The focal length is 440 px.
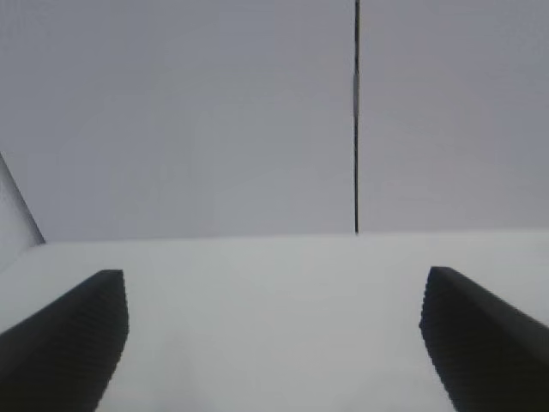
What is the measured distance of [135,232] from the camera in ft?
1.79

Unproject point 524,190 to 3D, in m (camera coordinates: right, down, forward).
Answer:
(0.255, -0.004, 0.465)

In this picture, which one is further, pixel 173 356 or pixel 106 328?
pixel 173 356

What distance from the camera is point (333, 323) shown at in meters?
0.36

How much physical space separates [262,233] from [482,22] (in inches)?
11.91

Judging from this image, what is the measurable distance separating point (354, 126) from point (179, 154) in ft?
0.62

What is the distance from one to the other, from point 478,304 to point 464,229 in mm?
377

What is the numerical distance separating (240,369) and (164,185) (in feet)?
0.80

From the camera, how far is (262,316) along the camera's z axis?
37.8 cm

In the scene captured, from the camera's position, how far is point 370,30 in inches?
15.15

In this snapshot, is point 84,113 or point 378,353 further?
point 84,113

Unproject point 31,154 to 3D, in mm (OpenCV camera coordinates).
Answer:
(-277, -45, 497)

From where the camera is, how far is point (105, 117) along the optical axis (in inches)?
18.21

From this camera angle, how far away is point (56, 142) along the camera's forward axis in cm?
48.5

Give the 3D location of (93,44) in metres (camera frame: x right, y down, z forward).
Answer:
(-0.175, -0.142, 0.421)

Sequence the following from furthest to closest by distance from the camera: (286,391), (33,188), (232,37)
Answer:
1. (33,188)
2. (232,37)
3. (286,391)

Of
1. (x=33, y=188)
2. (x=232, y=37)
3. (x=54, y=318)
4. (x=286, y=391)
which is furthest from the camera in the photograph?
(x=33, y=188)

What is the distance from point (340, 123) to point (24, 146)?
345 millimetres

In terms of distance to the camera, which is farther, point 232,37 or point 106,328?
point 232,37

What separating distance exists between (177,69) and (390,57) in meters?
0.20

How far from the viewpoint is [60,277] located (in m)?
0.48

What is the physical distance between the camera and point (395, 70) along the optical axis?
403 millimetres

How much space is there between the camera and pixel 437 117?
0.43 meters
